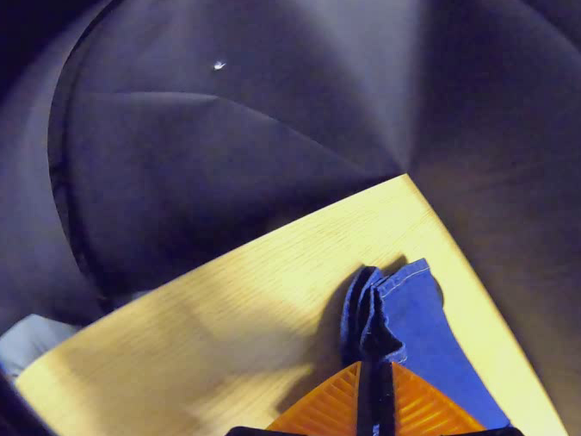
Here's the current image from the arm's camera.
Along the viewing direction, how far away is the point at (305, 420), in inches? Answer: 3.0
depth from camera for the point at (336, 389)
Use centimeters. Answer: 9.8
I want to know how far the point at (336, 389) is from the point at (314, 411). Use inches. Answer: 0.8
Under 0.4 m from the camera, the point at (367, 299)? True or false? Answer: True
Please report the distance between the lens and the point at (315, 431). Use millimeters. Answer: 68
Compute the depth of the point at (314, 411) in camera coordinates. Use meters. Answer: 0.081
